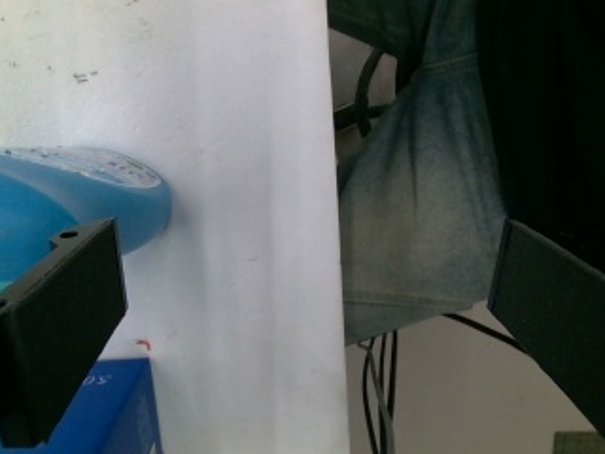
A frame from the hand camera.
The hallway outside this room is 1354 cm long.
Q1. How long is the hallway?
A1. The hallway is 1354 cm long.

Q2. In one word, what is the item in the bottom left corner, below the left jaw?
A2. Box

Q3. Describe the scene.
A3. A white tabletop with a few marks on it fills much of the left side, with blue items near the left edge. To the right of the table's edge, someone in denim is partly visible, with dark cables hanging below. Two dark gripper jaws reach in from the left and right sides.

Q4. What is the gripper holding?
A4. The gripper isn't holding anything; its jaws are open and apart.

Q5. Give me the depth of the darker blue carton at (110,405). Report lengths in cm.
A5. 23.7 cm.

